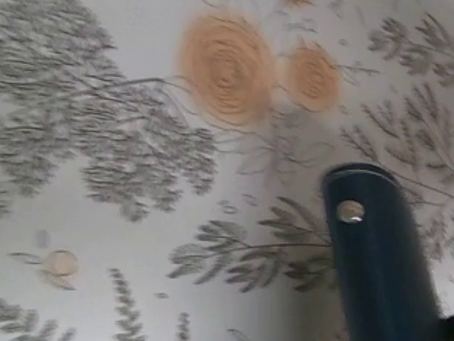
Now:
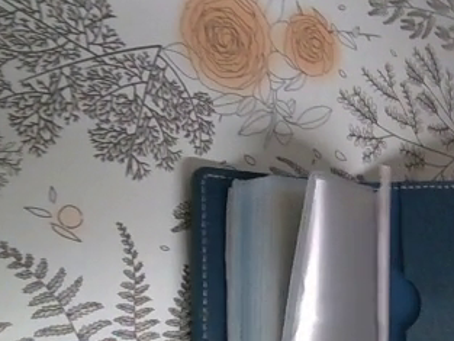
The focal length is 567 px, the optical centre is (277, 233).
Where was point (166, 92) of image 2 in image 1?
[167, 128]
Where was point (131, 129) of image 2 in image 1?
[129, 168]
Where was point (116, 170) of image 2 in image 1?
[113, 212]
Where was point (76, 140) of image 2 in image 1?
[70, 179]
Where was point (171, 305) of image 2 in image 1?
out of view
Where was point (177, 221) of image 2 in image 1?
[175, 266]
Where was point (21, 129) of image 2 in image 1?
[10, 168]
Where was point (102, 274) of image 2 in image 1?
[95, 326]
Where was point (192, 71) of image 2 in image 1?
[193, 106]
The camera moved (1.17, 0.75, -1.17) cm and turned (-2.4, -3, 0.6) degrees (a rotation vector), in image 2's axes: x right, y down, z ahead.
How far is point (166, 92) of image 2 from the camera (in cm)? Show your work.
In image 1: (167, 128)
Lens distortion: small
With the camera's turn undone = (167, 128) rotated by (2.4, 3, -0.6) degrees = (196, 105)
Disparity in x = 196 - 166 = 30 px
Pixels from centre = 196 - 277 = -81 px
Depth = (focal length * move right - pixels from centre * move ahead) / disparity = (567 * 1.17 - (-81) * (-1.17)) / 30 = (663.39 - 94.77) / 30 = 568.62 / 30 = 19.0 cm
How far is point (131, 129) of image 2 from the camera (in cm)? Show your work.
In image 1: (129, 168)
Lens distortion: small
With the camera's turn undone = (129, 168) rotated by (2.4, 3, -0.6) degrees = (159, 146)
Disparity in x = 159 - 131 = 28 px
Pixels from centre = 159 - 277 = -118 px
Depth = (focal length * move right - pixels from centre * move ahead) / disparity = (567 * 1.17 - (-118) * (-1.17)) / 28 = (663.39 - 138.06) / 28 = 525.33 / 28 = 18.8 cm
